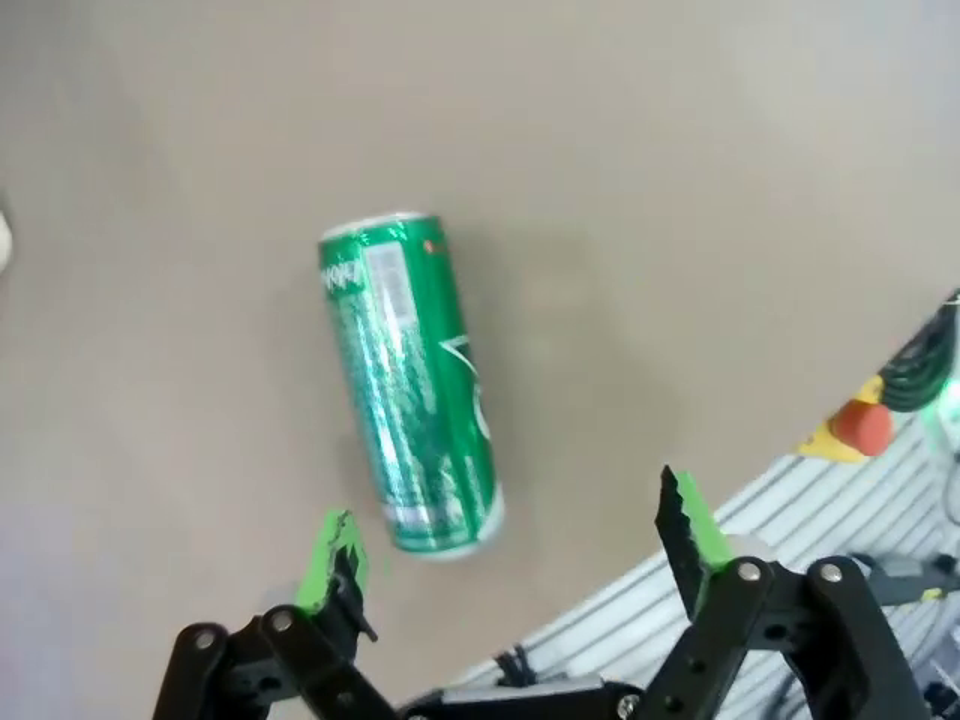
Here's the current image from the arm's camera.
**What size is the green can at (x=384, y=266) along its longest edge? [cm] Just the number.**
13.4

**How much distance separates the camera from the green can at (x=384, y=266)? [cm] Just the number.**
19.1

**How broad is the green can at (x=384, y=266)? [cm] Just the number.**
4.8

